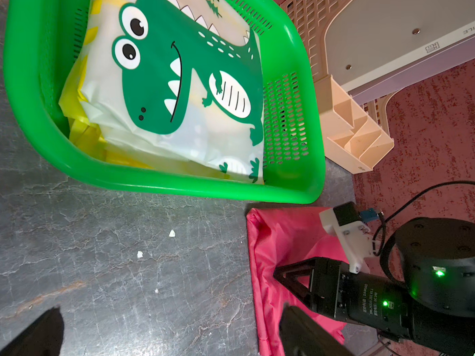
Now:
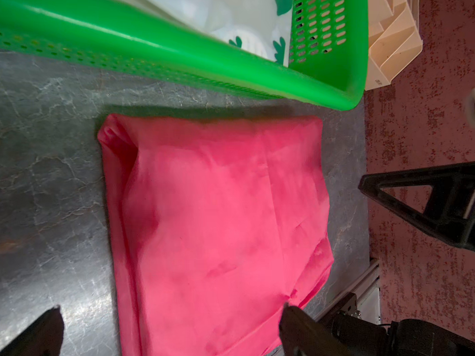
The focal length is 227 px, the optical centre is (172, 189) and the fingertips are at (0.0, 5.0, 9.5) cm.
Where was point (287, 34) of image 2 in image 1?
[260, 155]
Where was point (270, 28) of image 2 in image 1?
[247, 153]
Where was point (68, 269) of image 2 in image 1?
[109, 305]
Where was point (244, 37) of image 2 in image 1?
[229, 162]
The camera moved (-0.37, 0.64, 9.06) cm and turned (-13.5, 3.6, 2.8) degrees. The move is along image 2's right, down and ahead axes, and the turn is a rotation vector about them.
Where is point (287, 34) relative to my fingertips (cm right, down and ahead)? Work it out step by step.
Match in image 1: (260, 155)
Lens distortion: small, but non-square pixels can throw off triangulation
Depth ≈ 18.6 cm
Right of the camera ≈ 9.4 cm
Down from the camera ≈ -11.9 cm
From the fingertips = (right, down, depth) − fingertips = (9.4, -11.9, 18.6) − (0.0, 5.0, 9.5) = (9.4, -16.9, 9.1) cm
If I closed now, would that point be between the fingertips? no
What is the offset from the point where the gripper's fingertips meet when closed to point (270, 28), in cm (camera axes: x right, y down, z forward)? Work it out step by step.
Match in image 1: (247, 153)
Lens distortion: small, but non-square pixels can throw off triangulation
Depth ≈ 17.1 cm
Right of the camera ≈ 7.4 cm
Down from the camera ≈ -11.4 cm
From the fingertips = (right, down, depth) − fingertips = (7.4, -11.4, 17.1) − (0.0, 5.0, 9.5) = (7.4, -16.4, 7.6) cm
If I closed now, would that point be between the fingertips? no
